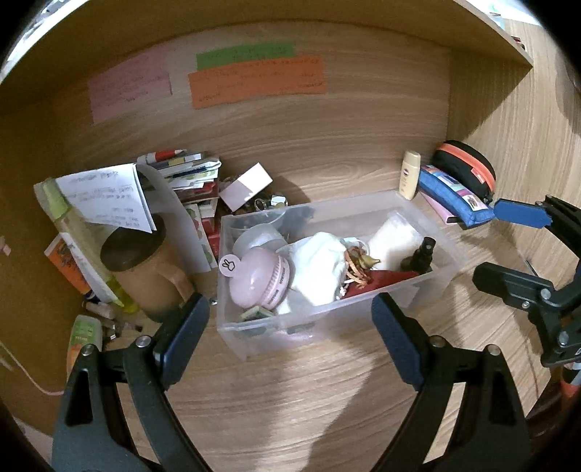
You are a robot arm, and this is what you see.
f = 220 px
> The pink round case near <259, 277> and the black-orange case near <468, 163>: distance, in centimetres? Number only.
41.7
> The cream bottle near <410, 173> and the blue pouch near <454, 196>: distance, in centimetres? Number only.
10.2
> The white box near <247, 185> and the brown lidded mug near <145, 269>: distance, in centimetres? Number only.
17.3
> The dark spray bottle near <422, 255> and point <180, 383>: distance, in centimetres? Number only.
28.5
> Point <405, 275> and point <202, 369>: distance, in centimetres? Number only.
23.1
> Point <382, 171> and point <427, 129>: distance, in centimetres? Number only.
15.5
